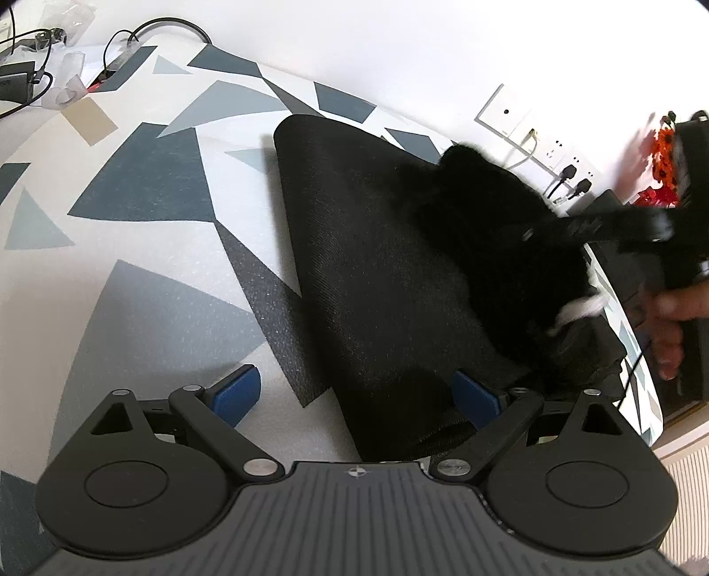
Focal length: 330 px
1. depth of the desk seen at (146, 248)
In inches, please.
Around 6.6 in.
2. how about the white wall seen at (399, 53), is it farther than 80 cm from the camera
No.
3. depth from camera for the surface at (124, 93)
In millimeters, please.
Around 239 mm.
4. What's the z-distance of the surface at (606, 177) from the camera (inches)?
Around 23.5 in.
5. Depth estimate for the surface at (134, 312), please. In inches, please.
Around 5.7 in.
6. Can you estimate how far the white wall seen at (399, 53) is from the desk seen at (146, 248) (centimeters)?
Around 46.8 cm.
